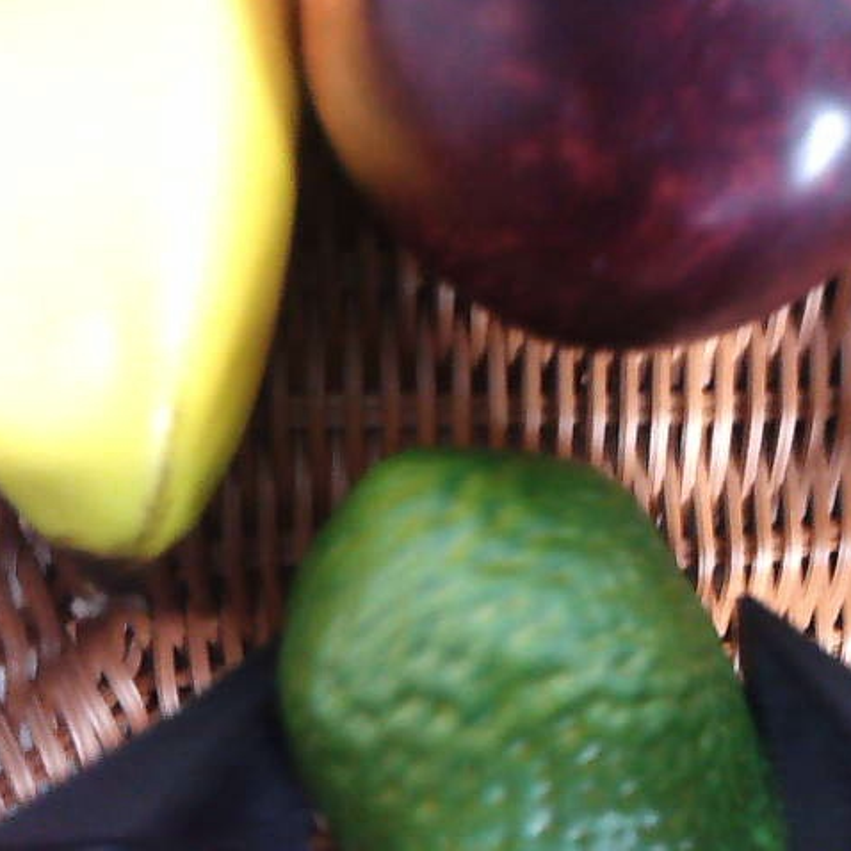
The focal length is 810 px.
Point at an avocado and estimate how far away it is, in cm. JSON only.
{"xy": [515, 673], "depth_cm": 7.8}
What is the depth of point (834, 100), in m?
0.072
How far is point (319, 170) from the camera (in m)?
0.121
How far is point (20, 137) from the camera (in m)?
0.080
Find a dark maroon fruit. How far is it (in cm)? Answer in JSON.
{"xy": [638, 157], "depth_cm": 7.3}
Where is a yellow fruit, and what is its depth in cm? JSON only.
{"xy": [105, 264], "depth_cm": 8.3}
